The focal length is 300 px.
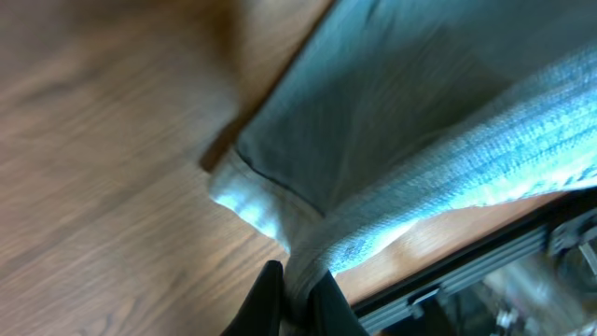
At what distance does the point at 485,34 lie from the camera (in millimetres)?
162

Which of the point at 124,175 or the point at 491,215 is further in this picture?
the point at 491,215

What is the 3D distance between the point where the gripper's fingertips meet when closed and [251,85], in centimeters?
10.8

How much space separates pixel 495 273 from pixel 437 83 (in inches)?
12.57

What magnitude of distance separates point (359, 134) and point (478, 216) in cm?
21.3

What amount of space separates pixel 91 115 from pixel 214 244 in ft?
0.419

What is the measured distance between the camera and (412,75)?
17.2 cm

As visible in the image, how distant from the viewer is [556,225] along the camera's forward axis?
0.332 m

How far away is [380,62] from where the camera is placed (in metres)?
0.170

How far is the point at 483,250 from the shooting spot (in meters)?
0.348

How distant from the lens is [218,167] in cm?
19.0

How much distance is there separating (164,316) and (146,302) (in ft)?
0.101

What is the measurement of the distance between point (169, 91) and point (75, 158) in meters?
0.067

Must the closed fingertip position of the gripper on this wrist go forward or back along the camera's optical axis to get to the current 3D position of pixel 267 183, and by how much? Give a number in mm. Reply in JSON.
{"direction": "forward", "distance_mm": 103}

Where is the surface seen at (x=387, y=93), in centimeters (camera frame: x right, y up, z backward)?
(5.1, 4.4, -17.7)

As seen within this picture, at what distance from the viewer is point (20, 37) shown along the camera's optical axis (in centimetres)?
12.6

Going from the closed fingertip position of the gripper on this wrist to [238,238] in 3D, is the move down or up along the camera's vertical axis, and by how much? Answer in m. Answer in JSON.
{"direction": "down", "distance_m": 0.022}

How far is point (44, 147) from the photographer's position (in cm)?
15.7

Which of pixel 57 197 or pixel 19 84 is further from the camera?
pixel 57 197

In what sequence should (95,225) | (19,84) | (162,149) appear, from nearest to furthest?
(19,84) < (162,149) < (95,225)

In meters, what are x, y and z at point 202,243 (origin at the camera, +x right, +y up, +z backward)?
(-0.075, -0.057, -0.234)

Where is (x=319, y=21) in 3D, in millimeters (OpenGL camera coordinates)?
(10, 75, -152)

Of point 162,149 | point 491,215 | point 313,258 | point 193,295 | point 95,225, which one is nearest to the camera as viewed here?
point 313,258

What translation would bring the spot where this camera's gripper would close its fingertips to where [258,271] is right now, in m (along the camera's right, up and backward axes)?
(-0.037, -0.060, -0.182)

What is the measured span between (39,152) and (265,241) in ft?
0.523

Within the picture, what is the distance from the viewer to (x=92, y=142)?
0.162 meters
